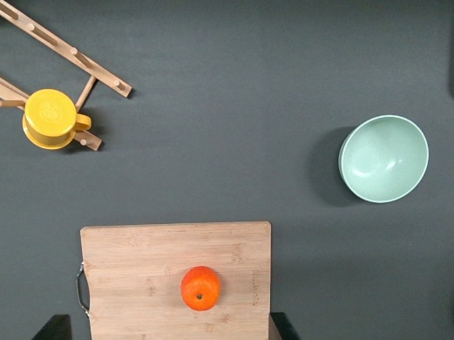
[request] Not the length, the width: how wide is the orange (millimeters)?
[reply] 66 millimeters
